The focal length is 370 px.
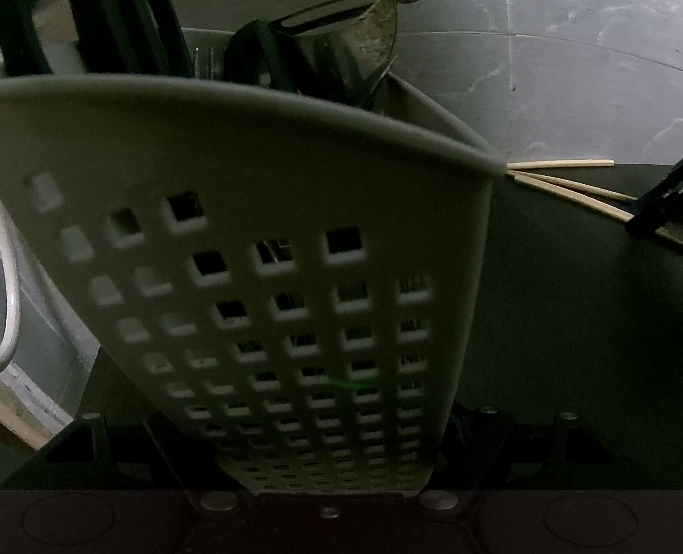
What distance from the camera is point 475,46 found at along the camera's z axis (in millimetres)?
286

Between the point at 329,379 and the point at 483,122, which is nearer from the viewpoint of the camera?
the point at 329,379

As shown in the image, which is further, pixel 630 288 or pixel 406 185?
pixel 630 288

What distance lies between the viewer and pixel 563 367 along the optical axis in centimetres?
18.7

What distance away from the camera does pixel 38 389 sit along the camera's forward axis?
37.4cm

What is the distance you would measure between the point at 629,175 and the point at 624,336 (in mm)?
331

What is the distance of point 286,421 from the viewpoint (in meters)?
0.08

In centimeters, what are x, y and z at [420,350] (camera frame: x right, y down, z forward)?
(1.5, 1.3, 6.7)

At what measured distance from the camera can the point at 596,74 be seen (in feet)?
1.01

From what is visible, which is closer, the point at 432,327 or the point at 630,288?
the point at 432,327

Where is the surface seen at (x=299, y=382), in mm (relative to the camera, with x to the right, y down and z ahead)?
(-8, 20, 70)

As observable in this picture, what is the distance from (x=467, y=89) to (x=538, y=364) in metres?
0.26

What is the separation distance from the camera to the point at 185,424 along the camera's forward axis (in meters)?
0.08

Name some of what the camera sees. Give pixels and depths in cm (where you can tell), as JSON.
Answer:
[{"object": "metal utensil", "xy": [355, 37]}, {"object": "chopsticks", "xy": [570, 188], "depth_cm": 36.0}, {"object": "white perforated utensil caddy", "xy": [245, 220], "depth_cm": 4.9}]

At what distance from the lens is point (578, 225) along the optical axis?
30.3 cm

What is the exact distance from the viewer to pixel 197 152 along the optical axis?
42mm

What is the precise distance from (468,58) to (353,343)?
0.34 meters

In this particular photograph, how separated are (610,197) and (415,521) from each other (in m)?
0.44
